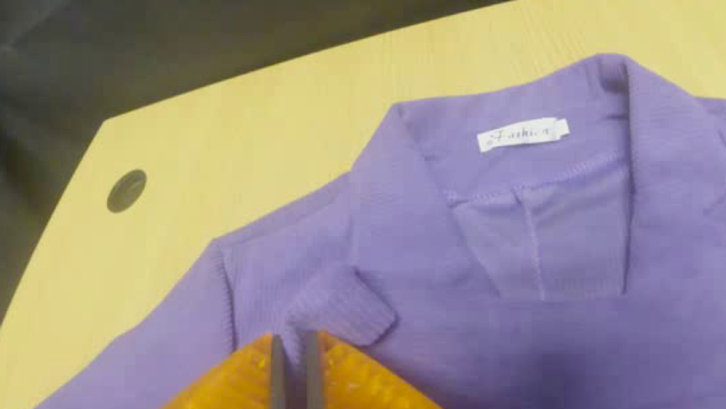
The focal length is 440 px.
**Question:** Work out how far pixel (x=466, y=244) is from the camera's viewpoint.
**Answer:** About 21.8 cm.

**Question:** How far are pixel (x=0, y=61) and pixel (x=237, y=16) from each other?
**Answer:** Approximately 44.0 cm.

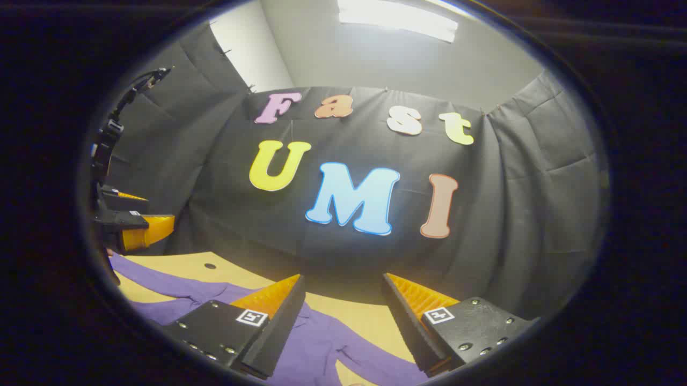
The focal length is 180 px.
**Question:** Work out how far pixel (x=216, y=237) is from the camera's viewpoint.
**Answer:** About 49.6 cm.

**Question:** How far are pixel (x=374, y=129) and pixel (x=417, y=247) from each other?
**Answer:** Approximately 43.4 cm.

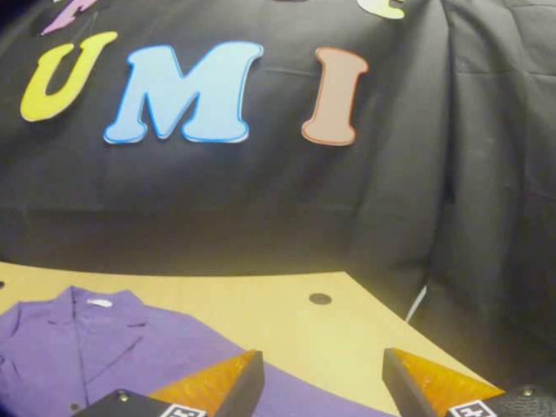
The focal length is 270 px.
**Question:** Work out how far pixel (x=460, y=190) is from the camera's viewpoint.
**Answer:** About 60.4 cm.

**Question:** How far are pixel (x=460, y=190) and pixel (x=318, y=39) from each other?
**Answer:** Approximately 58.7 cm.

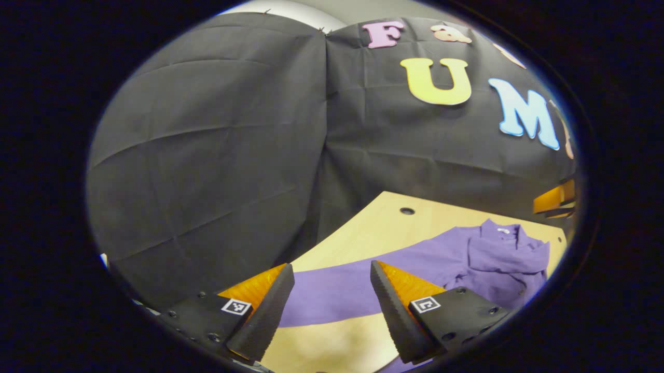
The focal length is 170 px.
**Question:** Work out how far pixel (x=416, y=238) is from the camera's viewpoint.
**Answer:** About 34.8 cm.

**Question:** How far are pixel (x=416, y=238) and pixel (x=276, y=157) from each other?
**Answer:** Approximately 70.9 cm.

